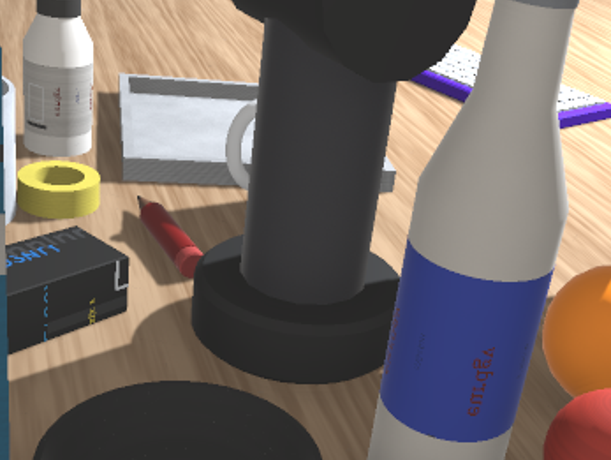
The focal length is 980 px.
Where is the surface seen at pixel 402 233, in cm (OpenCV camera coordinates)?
(6.7, 0.2, 67.4)

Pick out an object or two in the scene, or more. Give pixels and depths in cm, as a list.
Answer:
- marker (169, 237): 59.2 cm
- bottle (481, 249): 36.0 cm

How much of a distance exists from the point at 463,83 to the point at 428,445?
2.106 ft

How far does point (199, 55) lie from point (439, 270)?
0.687m

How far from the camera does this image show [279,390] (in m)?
0.485

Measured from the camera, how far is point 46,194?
2.045 ft

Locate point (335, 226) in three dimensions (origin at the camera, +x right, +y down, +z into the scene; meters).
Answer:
(0.015, -0.002, 0.479)

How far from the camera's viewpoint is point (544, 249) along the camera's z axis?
365 mm

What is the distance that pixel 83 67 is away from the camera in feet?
2.317

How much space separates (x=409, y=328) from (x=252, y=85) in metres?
0.528

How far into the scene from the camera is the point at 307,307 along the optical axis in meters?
0.493

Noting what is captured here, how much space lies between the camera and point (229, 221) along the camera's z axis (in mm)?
659

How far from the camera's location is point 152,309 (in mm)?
543

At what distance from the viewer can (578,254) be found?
0.678m
